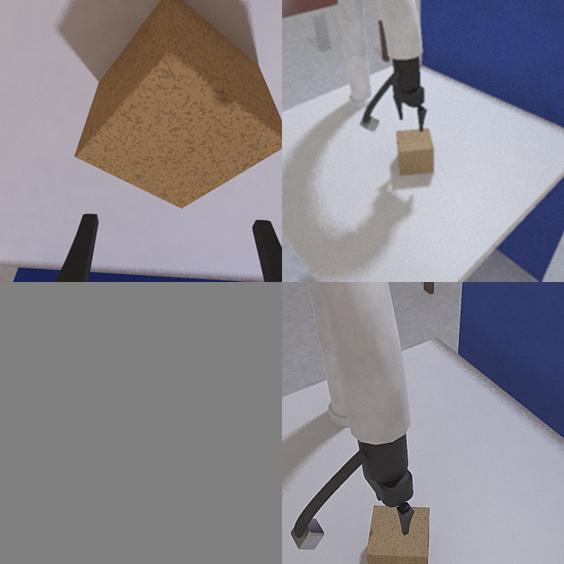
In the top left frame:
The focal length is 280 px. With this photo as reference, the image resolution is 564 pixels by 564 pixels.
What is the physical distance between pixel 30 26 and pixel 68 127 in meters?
0.10

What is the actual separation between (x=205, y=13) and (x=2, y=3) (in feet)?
0.44

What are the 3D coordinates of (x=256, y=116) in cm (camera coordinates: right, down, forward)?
(5.8, -1.3, 14.0)

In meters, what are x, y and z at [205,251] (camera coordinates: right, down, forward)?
(0.100, 0.171, 0.433)

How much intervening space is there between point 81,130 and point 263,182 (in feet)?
0.66

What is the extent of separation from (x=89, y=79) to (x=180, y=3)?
94 millimetres

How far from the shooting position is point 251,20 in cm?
18.4

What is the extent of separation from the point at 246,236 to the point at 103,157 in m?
0.30

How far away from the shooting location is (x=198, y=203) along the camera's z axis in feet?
1.12

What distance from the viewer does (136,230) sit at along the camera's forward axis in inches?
15.72

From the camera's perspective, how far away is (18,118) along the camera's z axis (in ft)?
0.87

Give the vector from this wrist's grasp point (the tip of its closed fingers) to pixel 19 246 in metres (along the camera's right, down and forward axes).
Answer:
(-0.213, 0.139, 0.349)

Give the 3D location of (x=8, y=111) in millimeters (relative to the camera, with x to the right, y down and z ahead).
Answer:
(-120, -27, 259)

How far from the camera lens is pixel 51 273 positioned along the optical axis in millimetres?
609

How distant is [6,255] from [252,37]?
516mm

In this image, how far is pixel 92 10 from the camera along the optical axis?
0.19 metres

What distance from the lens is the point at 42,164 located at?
31.1 centimetres

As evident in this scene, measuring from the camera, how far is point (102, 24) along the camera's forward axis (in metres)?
0.20

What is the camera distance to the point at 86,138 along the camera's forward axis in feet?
0.55
